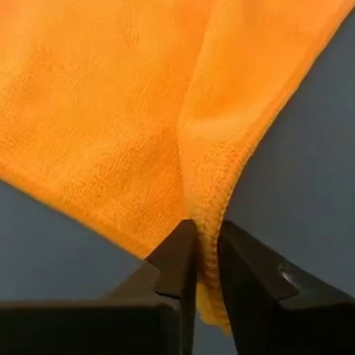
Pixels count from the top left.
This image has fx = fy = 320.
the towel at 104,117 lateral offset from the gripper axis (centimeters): left 4
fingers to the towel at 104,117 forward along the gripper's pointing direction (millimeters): 43
